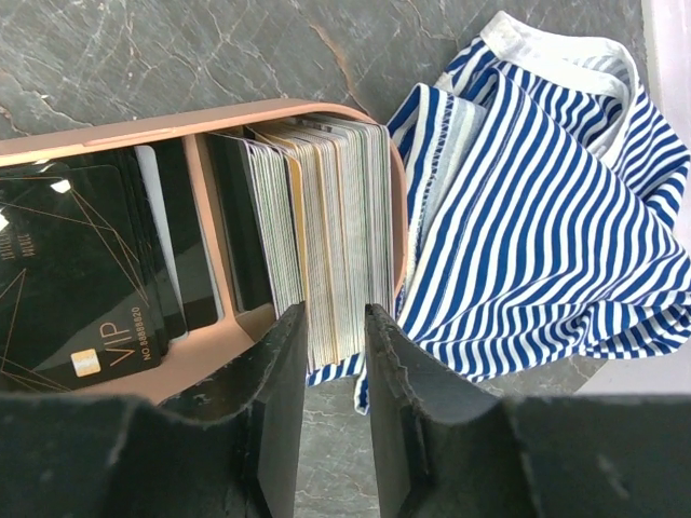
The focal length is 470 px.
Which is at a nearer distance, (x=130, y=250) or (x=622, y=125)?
(x=130, y=250)

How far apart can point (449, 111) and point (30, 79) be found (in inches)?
6.13

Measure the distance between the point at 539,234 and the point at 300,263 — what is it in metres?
0.142

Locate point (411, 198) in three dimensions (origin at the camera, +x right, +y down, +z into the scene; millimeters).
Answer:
(30, -28, 212)

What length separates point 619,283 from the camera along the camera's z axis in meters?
0.269

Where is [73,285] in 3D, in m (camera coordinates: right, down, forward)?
(-0.099, 0.010, 0.169)

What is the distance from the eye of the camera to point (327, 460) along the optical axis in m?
0.285

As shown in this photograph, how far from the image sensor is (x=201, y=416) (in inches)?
2.56

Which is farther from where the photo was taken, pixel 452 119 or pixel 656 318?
pixel 656 318

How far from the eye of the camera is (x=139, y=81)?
0.554 ft

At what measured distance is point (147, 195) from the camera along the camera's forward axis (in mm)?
175

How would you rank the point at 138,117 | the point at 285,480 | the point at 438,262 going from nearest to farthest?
the point at 285,480
the point at 138,117
the point at 438,262

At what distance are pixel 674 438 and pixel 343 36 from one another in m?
0.198

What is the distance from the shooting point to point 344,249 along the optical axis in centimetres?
16.5

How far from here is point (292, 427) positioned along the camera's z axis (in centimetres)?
10.3

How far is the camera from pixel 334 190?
0.505ft

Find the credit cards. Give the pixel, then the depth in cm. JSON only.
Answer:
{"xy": [328, 215], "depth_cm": 15.7}

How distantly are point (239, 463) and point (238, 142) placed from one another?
11.2cm

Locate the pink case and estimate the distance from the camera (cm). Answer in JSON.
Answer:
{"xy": [99, 135], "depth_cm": 14.3}
